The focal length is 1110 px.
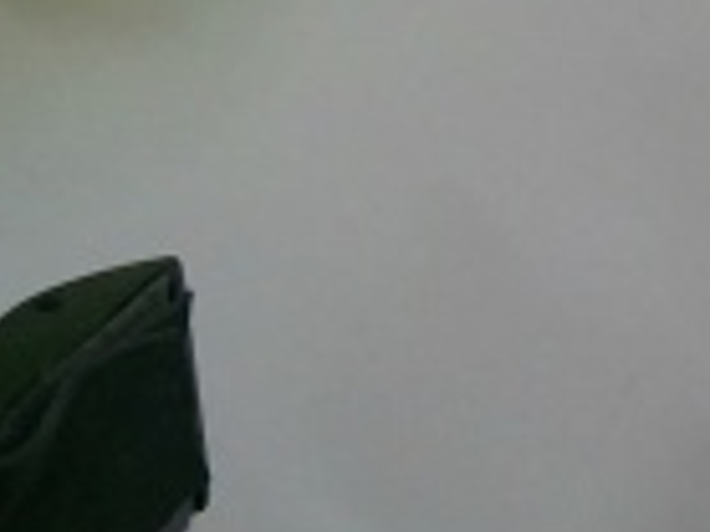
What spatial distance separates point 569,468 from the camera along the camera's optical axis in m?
0.151

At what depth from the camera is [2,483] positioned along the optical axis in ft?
0.241

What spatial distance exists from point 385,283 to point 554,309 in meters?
0.027

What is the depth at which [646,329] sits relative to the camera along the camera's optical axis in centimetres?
15.7

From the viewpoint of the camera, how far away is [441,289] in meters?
0.171

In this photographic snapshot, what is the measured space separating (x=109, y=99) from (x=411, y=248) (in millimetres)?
66

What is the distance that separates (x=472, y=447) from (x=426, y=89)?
0.065 m

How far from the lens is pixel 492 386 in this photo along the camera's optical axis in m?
0.161

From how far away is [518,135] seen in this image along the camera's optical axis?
0.181 m

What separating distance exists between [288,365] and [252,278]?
1.7 cm

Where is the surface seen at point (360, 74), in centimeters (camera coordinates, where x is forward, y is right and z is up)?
(19.7, 0.2, 3.3)

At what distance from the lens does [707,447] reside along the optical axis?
146 millimetres

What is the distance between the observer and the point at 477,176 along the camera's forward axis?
179 mm

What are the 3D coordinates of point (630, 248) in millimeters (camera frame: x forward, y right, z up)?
(165, 42, 3)

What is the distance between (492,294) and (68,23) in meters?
0.102

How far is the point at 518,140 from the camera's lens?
0.180 m

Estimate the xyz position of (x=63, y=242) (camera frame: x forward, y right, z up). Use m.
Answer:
(0.196, -0.045, 0.004)
